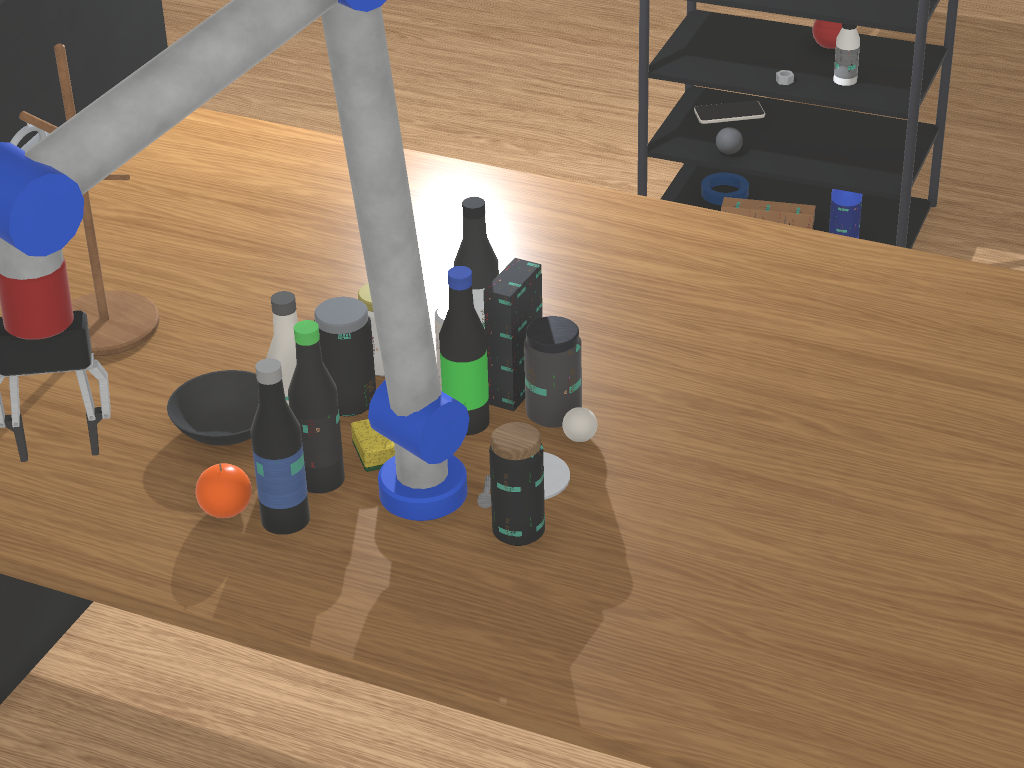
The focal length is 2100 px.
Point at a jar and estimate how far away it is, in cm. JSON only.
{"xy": [517, 484], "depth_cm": 247.2}
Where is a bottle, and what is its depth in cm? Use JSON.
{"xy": [278, 455], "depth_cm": 249.3}
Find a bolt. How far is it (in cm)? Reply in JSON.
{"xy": [485, 495], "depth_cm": 258.4}
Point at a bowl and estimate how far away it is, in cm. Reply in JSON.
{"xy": [216, 407], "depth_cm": 277.1}
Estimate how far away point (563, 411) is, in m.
2.707
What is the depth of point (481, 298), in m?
2.799
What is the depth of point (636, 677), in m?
2.342
